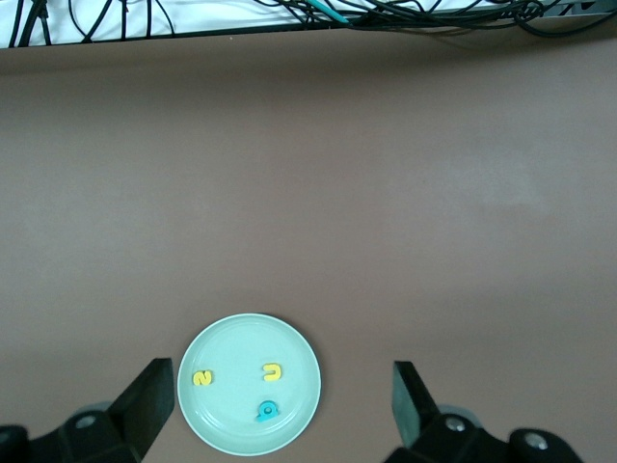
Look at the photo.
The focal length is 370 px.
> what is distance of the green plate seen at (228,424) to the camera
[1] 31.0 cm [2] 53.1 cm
[2] 53.1 cm
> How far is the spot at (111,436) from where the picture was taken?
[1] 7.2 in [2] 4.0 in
[2] 4.0 in
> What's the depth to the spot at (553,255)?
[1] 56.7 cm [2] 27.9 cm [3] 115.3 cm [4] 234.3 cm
[1] 56.7 cm
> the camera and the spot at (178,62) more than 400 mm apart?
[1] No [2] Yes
[2] Yes
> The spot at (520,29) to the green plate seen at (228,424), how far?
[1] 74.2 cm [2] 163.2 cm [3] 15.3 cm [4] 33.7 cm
[1] 74.2 cm
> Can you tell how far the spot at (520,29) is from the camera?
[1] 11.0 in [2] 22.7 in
[2] 22.7 in
